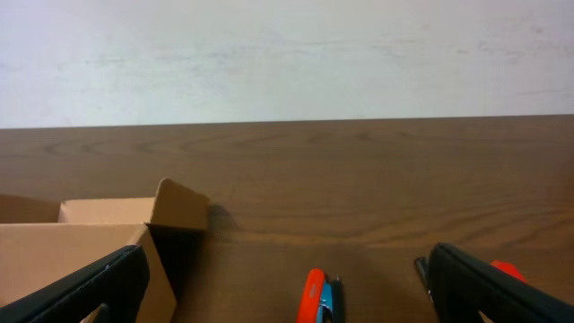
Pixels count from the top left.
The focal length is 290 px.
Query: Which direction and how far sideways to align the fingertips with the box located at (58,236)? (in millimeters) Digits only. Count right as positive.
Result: -174
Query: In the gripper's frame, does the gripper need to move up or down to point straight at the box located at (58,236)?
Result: down
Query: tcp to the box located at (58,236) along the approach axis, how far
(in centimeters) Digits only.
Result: 10.4
